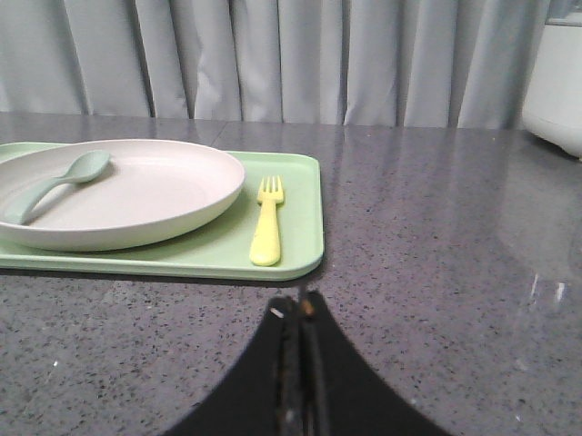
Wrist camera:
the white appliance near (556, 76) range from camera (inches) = 23
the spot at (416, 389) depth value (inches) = 9
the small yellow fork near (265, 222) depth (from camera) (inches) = 14
